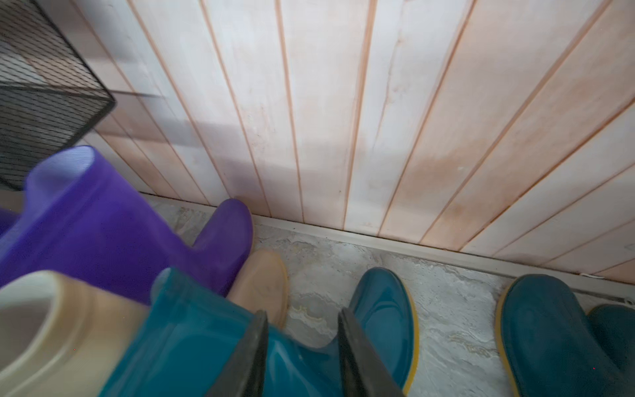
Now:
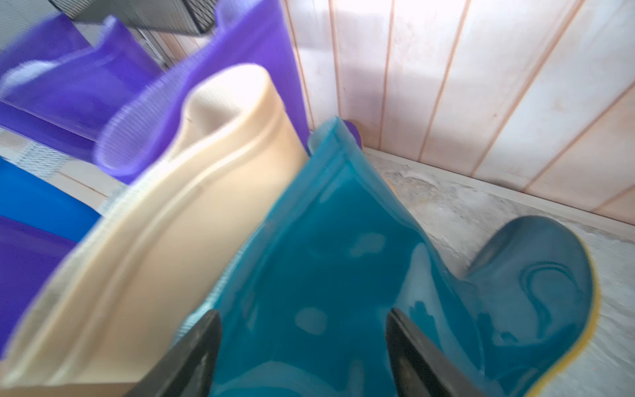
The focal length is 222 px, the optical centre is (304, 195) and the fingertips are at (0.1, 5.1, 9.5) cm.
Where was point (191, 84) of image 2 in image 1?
out of view
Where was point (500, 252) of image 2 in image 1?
[359, 303]
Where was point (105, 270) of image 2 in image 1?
out of view
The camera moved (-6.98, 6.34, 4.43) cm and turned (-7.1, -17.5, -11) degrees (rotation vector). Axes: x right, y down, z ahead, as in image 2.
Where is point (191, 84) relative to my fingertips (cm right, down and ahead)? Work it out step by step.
Same point in image 1: out of view, so can't triangulate
Depth ≈ 12.1 cm
Right of the camera ≈ -6.2 cm
Down from the camera ≈ -5.7 cm
Offset = (right, down, depth) − fingertips = (-6.2, -5.7, 12.1) − (0.1, 5.1, 9.5) = (-6.3, -10.8, 2.6) cm
Between the fingers? no
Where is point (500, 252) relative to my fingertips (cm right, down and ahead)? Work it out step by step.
Same point in image 1: (359, 303)
Lens distortion: small
Without the rotation = (359, 303) rotated by (7.1, 17.5, 11) degrees = (412, 296)
Parallax in x = 412 − 500 = -88 px
Pixels from centre = 412 − 304 = 108 px
Depth = (focal length × move right − pixels from centre × move ahead) / parallax = (222 × (-6.98) − 108 × 4.43) / (-88) = (-1549.56 − 478.44) / (-88) = -2028 / (-88) = 23.0 cm
Right of the camera ≈ 20.3 cm
Down from the camera ≈ 5.5 cm
Offset = (right, down, depth) − fingertips = (20.3, 5.5, 23.0) − (0.1, 5.1, 9.5) = (20.2, 0.4, 13.5) cm
Between the fingers? no
